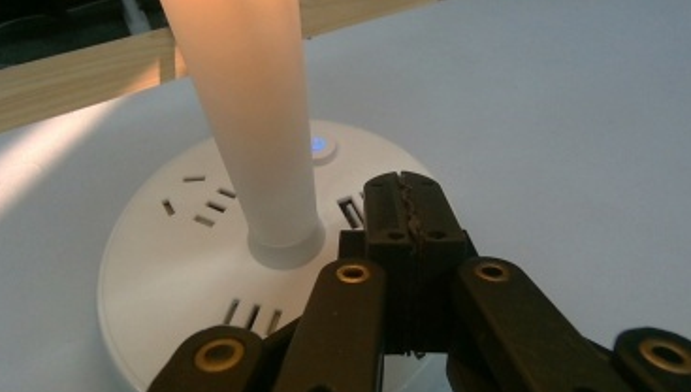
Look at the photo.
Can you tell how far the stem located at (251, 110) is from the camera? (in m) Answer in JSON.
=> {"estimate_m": 0.080}
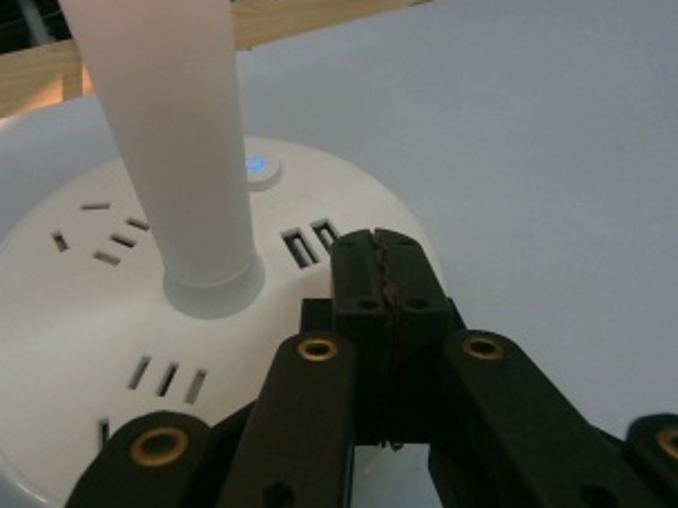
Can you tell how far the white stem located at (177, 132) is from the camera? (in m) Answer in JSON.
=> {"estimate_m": 0.076}
